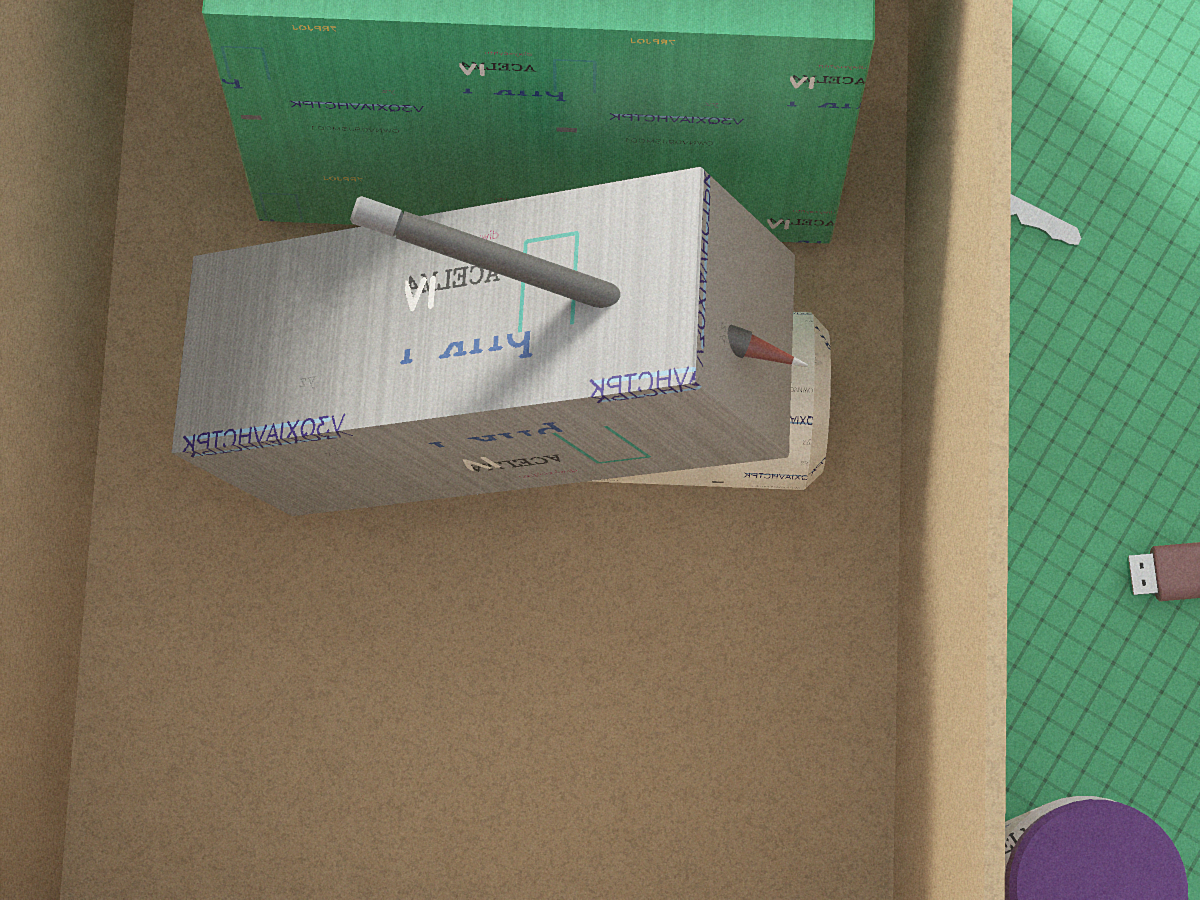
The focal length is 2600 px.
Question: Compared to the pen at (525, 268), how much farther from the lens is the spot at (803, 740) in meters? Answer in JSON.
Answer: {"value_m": 0.135}

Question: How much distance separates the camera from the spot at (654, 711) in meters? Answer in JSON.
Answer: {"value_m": 0.918}

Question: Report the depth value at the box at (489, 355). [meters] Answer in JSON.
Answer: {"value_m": 0.800}

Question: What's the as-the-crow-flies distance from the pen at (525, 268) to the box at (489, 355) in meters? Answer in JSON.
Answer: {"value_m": 0.034}

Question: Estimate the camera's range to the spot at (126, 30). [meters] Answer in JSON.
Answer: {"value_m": 0.960}

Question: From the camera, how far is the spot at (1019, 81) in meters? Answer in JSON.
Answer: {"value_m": 0.970}

